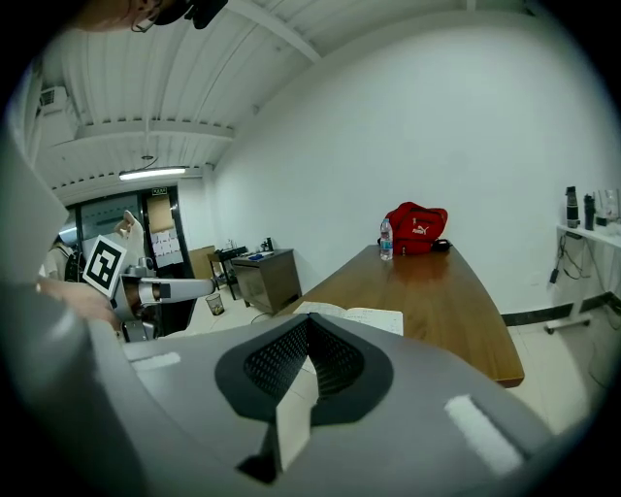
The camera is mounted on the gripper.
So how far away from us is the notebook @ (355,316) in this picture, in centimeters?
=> 34.7 centimeters
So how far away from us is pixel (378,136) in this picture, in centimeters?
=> 87.2 centimeters
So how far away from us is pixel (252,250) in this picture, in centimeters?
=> 233.5 centimeters
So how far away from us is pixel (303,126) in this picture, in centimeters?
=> 122.9 centimeters
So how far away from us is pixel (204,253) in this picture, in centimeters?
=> 301.2 centimeters
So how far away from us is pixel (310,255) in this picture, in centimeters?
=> 157.0 centimeters
